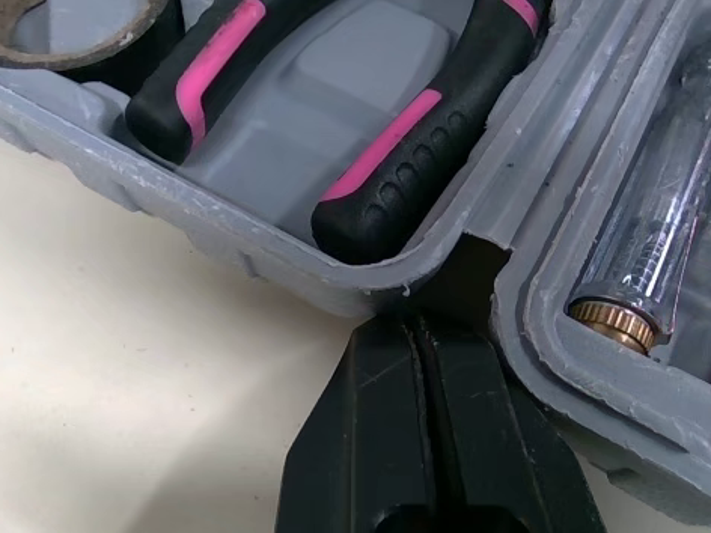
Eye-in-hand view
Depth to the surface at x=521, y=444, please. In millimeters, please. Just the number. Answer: 62
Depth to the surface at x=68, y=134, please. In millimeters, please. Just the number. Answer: 91
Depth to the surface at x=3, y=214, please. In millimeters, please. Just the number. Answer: 106
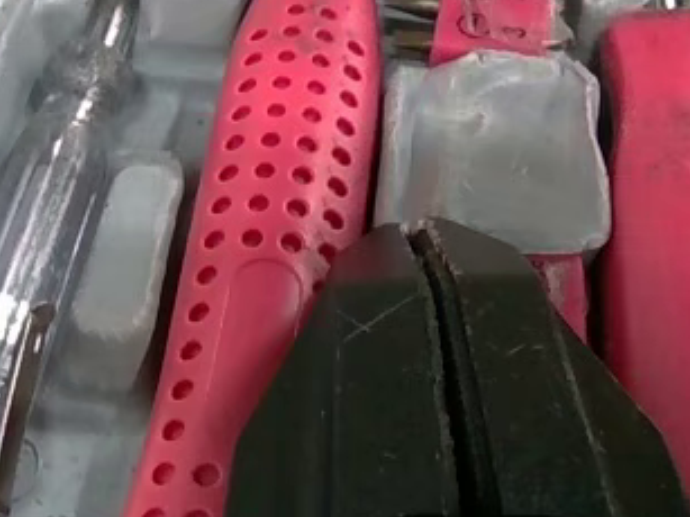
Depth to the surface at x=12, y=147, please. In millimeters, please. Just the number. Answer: 115
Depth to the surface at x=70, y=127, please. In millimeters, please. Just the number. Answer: 114
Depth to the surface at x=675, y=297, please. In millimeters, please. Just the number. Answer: 102
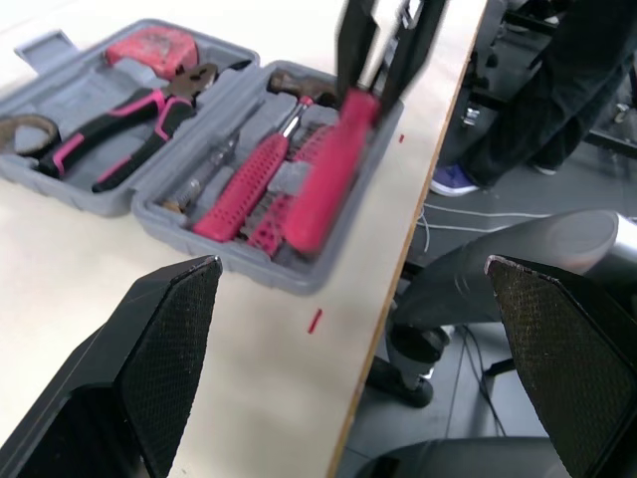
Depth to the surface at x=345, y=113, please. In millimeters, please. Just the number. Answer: 208
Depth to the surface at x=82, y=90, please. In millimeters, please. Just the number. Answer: 293
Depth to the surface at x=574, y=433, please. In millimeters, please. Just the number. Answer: 69
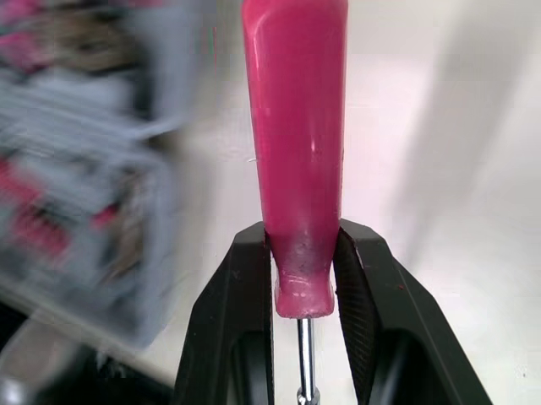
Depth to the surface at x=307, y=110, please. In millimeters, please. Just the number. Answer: 70
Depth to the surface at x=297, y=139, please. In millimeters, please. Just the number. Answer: 73
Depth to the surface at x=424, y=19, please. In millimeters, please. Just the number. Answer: 114
